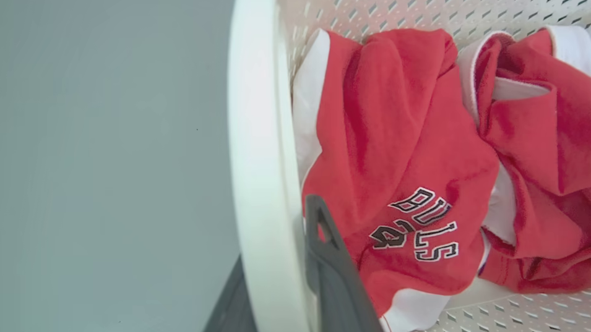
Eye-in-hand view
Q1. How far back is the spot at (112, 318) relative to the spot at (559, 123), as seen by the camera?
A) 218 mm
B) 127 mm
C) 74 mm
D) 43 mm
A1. D) 43 mm

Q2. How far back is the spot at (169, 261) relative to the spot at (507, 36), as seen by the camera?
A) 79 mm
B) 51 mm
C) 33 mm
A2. C) 33 mm

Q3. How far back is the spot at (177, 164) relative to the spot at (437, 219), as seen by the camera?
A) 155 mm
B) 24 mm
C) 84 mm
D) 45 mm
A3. C) 84 mm

